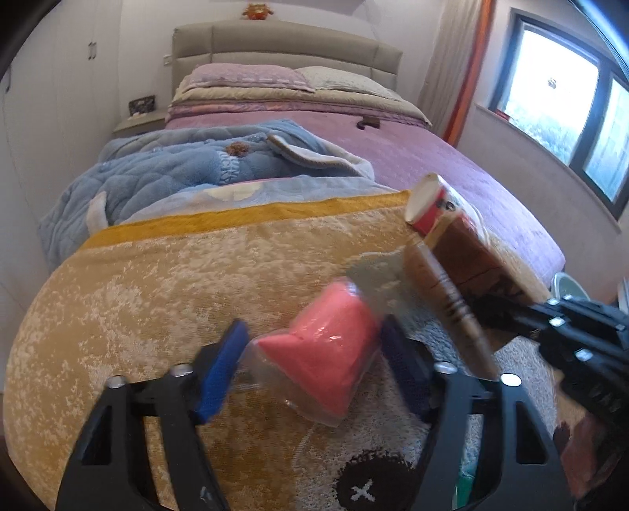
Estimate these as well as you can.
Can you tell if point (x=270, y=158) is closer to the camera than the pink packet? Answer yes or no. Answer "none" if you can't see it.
No

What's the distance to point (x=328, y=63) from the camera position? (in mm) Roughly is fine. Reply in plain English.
Maybe 1421 millimetres.

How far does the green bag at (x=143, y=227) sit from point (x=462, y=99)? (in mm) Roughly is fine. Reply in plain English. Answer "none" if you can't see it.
none

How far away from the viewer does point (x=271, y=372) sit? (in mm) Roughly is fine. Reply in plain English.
I'd say 110 millimetres.

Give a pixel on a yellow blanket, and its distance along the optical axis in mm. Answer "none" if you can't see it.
(x=157, y=295), 120 millimetres

